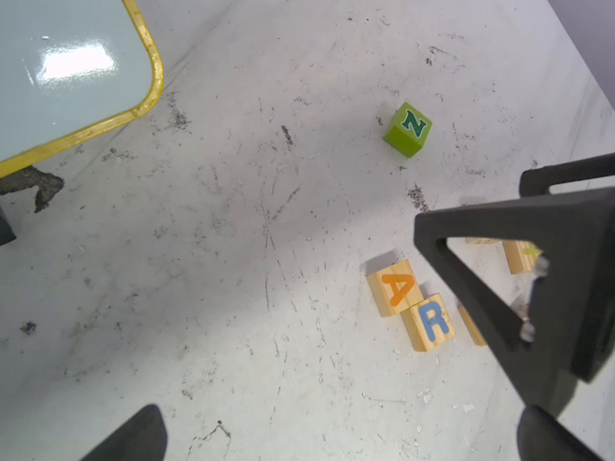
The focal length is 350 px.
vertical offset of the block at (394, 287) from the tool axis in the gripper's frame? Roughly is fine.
down: 0.06 m
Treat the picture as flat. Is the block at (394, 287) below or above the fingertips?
above
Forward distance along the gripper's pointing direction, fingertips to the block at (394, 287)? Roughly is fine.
0.14 m
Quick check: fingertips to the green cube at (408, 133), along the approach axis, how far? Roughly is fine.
0.22 m
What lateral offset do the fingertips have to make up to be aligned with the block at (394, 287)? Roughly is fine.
right: 0.03 m
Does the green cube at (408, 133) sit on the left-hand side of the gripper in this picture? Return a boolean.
false
